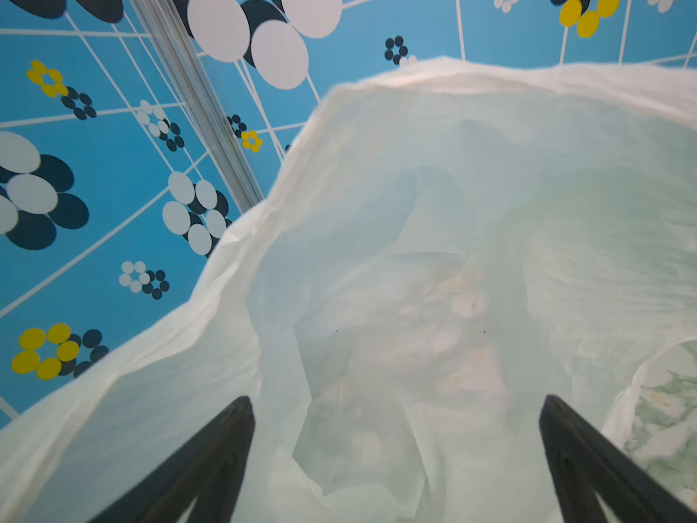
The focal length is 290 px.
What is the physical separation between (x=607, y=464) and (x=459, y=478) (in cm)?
20.6

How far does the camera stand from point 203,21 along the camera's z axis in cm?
47.4

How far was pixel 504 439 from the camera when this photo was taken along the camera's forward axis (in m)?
0.23

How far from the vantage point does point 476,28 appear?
1.368ft

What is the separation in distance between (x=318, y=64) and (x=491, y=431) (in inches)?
20.92

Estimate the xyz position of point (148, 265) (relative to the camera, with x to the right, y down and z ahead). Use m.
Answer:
(-0.250, 0.002, 0.419)

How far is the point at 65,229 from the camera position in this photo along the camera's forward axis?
13.50 inches

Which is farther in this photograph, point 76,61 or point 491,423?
point 76,61

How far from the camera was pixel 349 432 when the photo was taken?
11.41 inches

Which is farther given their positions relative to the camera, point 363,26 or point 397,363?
point 363,26

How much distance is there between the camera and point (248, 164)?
593 millimetres

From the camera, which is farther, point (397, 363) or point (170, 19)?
point (170, 19)

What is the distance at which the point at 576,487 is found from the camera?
0.07 metres

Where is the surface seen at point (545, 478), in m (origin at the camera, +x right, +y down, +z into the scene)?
(0.147, 0.151, 0.207)

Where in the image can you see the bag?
(456, 227)

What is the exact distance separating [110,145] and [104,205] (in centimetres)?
7.3

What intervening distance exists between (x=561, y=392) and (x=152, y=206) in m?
0.52

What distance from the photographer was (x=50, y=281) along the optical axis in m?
0.33
